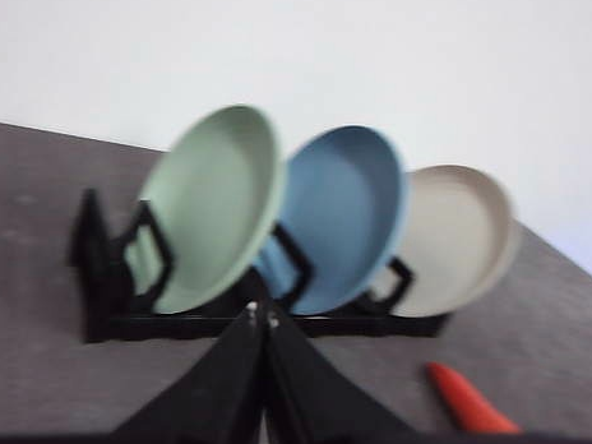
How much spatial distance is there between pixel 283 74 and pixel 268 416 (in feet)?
2.669

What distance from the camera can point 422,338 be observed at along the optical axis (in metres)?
0.669

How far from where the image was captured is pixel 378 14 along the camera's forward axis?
0.886 metres

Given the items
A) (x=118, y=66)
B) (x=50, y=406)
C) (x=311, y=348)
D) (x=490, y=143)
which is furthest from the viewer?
(x=490, y=143)

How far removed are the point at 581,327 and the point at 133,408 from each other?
0.684 meters

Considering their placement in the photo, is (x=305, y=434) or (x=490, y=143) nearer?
(x=305, y=434)

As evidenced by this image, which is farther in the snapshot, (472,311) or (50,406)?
(472,311)

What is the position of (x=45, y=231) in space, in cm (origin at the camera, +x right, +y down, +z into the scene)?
(-25.3, 1.0, 57.4)

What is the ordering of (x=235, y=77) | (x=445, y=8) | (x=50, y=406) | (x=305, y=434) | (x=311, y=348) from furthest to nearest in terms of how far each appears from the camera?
(x=445, y=8), (x=235, y=77), (x=50, y=406), (x=311, y=348), (x=305, y=434)

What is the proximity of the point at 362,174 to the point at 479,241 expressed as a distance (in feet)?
0.552

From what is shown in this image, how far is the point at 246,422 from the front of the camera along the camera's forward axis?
10.4 centimetres

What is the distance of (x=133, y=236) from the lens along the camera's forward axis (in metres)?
0.543

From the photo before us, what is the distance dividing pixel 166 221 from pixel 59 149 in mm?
272

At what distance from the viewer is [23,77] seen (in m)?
0.723

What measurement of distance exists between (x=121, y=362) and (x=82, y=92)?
0.450 metres

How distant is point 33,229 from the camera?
1.863ft

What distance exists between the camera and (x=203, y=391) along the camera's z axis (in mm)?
90

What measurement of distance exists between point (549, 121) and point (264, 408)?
1182 mm

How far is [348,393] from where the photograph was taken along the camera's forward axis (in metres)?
0.091

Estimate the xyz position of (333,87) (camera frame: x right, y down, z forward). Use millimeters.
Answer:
(60, -217, 931)

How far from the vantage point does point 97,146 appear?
0.797 metres

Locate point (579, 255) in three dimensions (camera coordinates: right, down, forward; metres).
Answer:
(0.715, 0.084, 1.519)

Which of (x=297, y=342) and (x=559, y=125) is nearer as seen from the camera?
(x=297, y=342)
